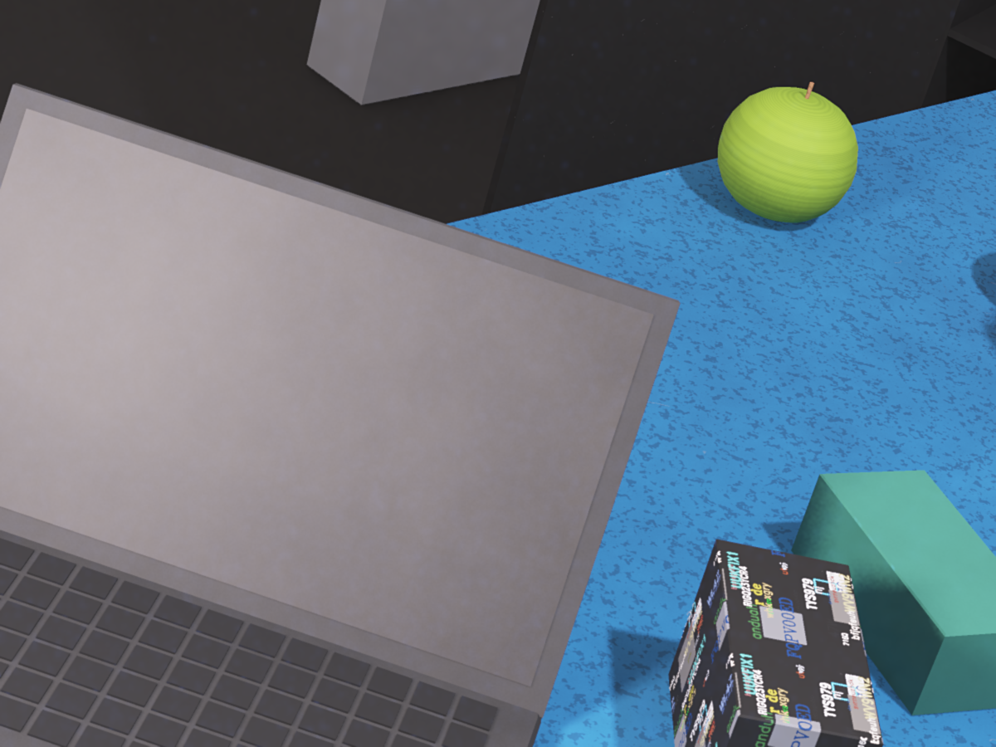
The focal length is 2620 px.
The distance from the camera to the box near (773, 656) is 1.07 m.
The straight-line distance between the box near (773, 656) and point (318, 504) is 0.20 m.
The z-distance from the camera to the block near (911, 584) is 1.20 m.
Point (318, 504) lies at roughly 1.12 m from the camera.
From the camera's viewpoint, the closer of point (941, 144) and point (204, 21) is point (941, 144).
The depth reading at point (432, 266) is 1.11 m.
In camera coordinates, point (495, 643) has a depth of 1.11 m.
